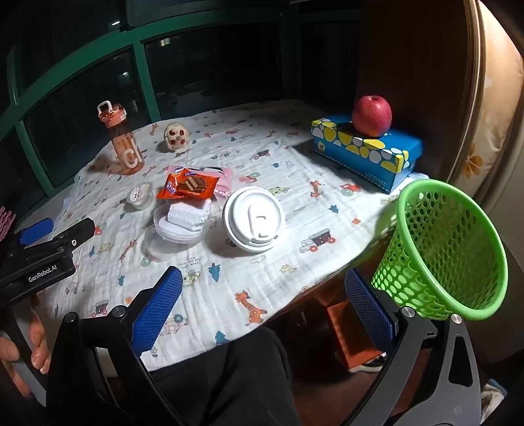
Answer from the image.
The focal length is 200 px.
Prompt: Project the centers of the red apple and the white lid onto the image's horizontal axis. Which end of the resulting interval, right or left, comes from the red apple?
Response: right

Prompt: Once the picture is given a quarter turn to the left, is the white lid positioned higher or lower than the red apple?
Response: lower

